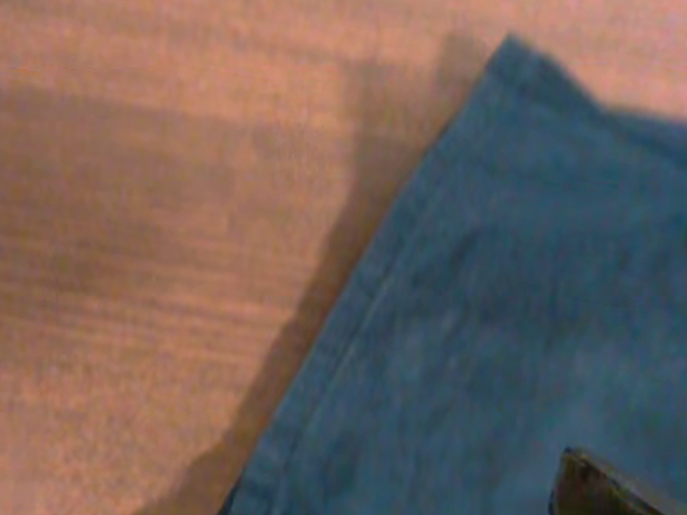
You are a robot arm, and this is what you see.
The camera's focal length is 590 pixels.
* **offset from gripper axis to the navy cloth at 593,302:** 135mm to the right; 45mm down
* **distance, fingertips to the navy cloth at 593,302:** 202mm
